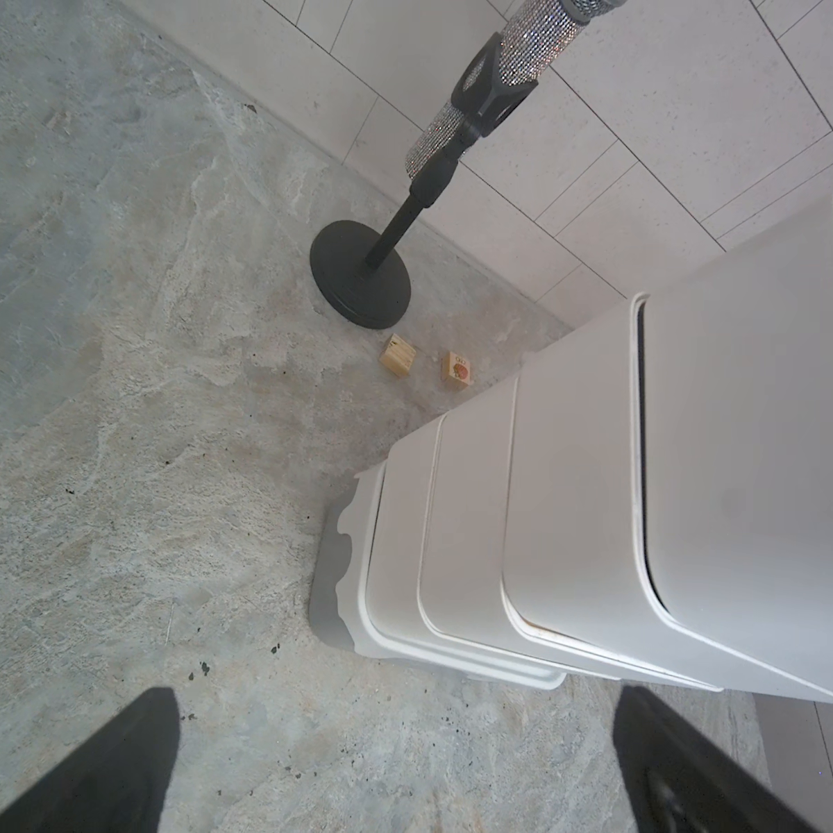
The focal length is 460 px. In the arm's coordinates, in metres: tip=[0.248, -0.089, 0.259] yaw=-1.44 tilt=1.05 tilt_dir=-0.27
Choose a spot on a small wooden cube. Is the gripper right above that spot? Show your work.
Small wooden cube: at (399, 354)
Where the gripper would land: (170, 689)
Offset right in the picture: about 0.150 m
Offset up in the picture: about 0.274 m
Picture right, in the arm's axes = (cos(yaw), sin(yaw)) = (cos(-1.44), sin(-1.44)) = (0.130, -0.991)
Picture up, in the arm's axes = (-sin(yaw), cos(yaw)) = (0.991, 0.130)
Move = offset right * picture right + offset up * picture up = 0.150 * (0.130, -0.991) + 0.274 * (0.991, 0.130) = (0.291, -0.113) m
New position = tip + move = (0.248, -0.089) + (0.291, -0.113) = (0.539, -0.202) m
Length of the move = sqrt(0.291^2 + (-0.113)^2) = 0.312 m
Lined up (within 0.02 m)? 0.312 >= 0.02, so no
